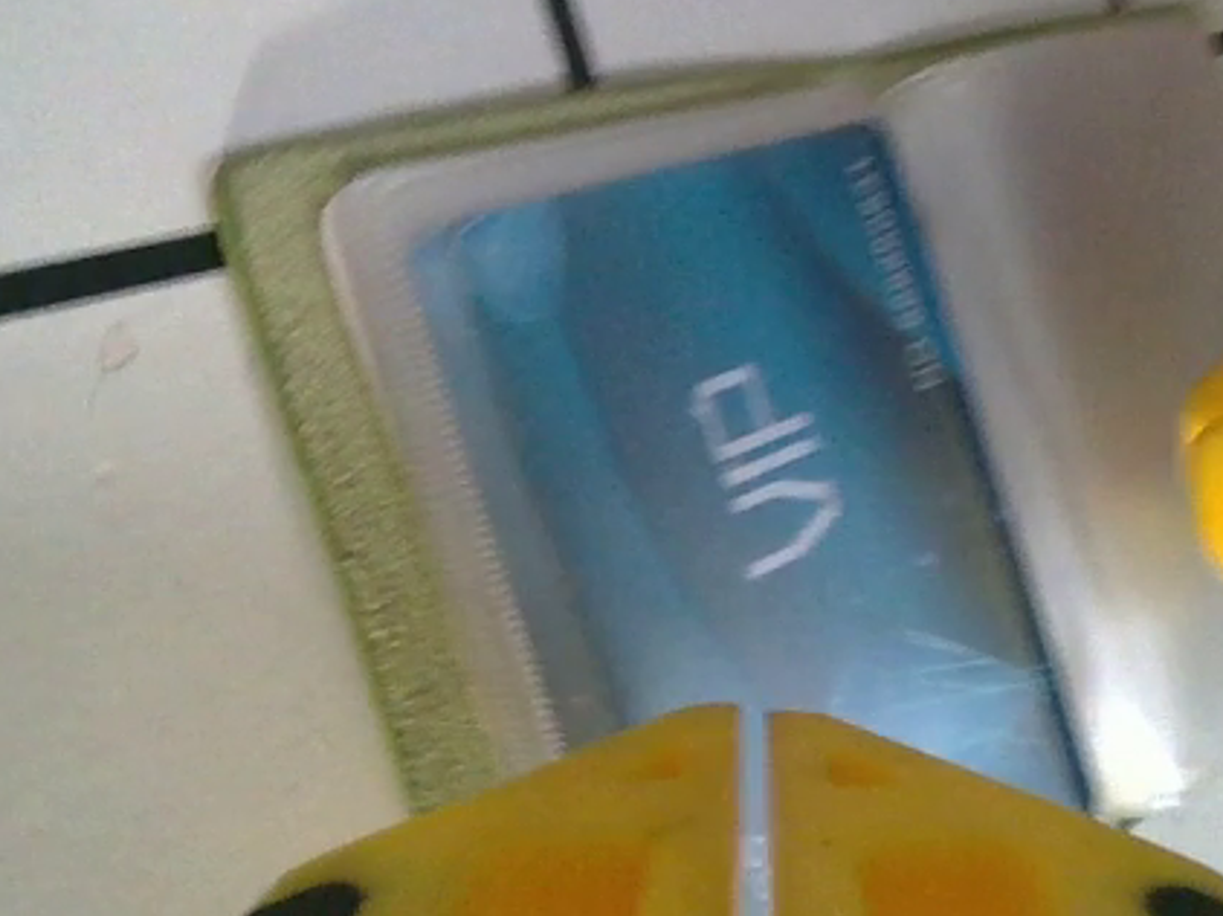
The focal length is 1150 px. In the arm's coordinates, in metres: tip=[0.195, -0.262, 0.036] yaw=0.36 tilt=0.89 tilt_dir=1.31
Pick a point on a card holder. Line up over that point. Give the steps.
Card holder: at (375, 520)
Where the gripper would land: (601, 737)
Offset right in the image: about -0.024 m
Offset up in the image: about 0.021 m
Image right, in the arm's axes = (cos(yaw), sin(yaw)) = (cos(0.36), sin(0.36)) = (0.936, 0.352)
Image up, in the arm's axes = (-sin(yaw), cos(yaw)) = (-0.352, 0.936)
Move = offset right * image right + offset up * image up = -0.024 * (0.936, 0.352) + 0.021 * (-0.352, 0.936) = (-0.030, 0.011) m
New position = tip + move = (0.195, -0.262) + (-0.030, 0.011) = (0.165, -0.251) m
Distance to move = sqrt((-0.030)^2 + 0.011^2) = 0.032 m
Already lined up (within 0.02 m)? 0.032 >= 0.02, so no
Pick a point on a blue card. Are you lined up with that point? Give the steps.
Blue card: at (711, 488)
Where the gripper would land: (601, 737)
Offset right in the image: about 0.006 m
Offset up in the image: about 0.024 m
Image right, in the arm's axes = (cos(yaw), sin(yaw)) = (cos(0.36), sin(0.36)) = (0.936, 0.352)
Image up, in the arm's axes = (-sin(yaw), cos(yaw)) = (-0.352, 0.936)
Move = offset right * image right + offset up * image up = 0.006 * (0.936, 0.352) + 0.024 * (-0.352, 0.936) = (-0.003, 0.025) m
New position = tip + move = (0.195, -0.262) + (-0.003, 0.025) = (0.192, -0.237) m
Distance to move = sqrt((-0.003)^2 + 0.025^2) = 0.025 m
Lined up (within 0.02 m)? 0.025 >= 0.02, so no
